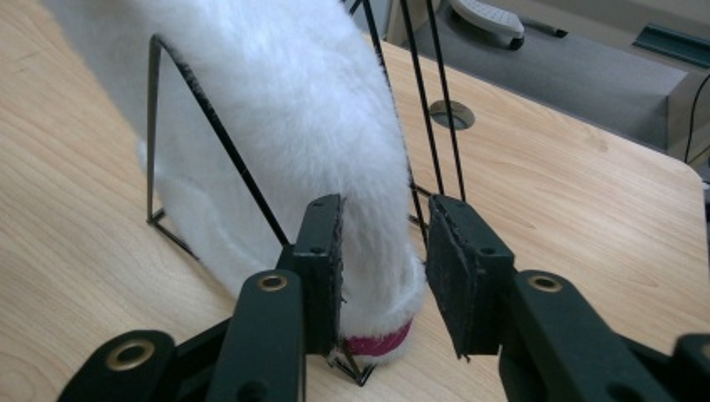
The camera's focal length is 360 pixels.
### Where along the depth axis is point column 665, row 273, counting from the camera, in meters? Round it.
About 0.29 m

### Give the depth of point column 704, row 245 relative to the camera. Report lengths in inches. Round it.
About 12 in

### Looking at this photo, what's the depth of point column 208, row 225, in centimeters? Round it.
About 20 cm

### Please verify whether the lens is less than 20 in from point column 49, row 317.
Yes

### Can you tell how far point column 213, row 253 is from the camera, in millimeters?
About 214 mm

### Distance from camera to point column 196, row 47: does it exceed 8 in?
No

